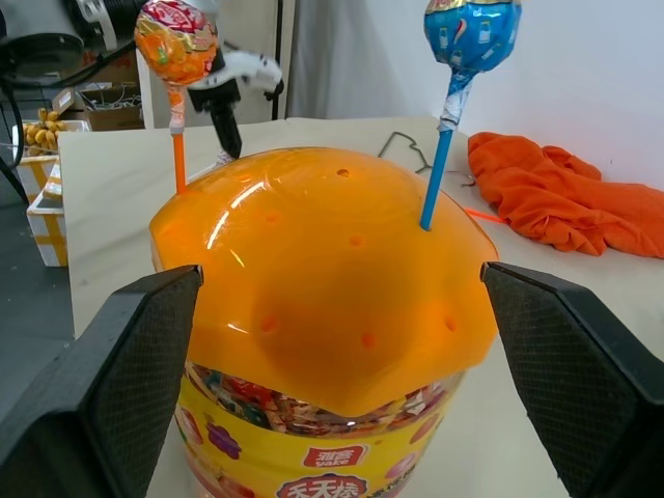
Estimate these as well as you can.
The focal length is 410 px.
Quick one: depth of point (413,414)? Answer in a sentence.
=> That's 0.140 metres.
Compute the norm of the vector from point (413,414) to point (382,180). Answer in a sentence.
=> The distance is about 0.089 metres.
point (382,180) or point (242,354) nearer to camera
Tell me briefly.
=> Point (242,354), I think.
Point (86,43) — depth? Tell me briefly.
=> About 0.317 metres from the camera.
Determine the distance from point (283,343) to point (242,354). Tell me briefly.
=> Approximately 0.013 metres.
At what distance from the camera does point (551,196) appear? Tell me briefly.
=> 0.535 metres or so.
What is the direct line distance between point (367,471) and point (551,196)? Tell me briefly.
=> Just about 0.496 metres.
